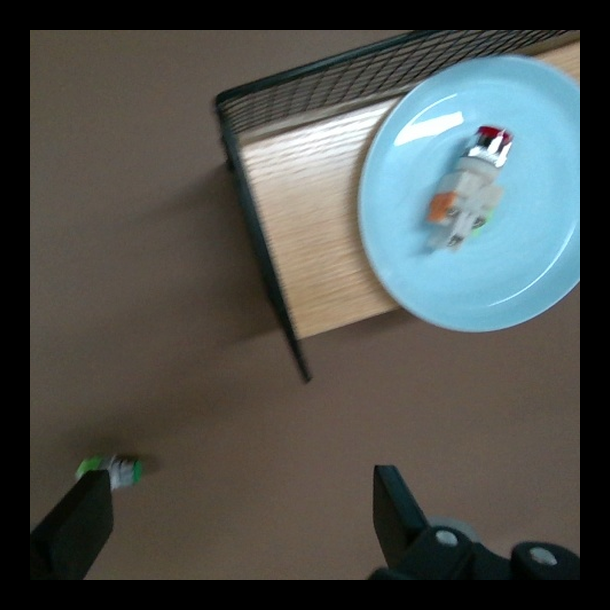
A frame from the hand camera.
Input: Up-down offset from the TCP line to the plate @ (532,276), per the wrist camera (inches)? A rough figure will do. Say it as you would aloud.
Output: up three inches
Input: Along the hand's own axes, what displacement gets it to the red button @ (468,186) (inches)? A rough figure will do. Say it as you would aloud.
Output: right five inches, then up five inches, then forward five inches
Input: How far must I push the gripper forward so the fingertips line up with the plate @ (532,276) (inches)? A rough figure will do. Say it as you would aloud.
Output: six inches
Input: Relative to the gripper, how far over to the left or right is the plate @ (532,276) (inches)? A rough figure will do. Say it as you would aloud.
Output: right eight inches
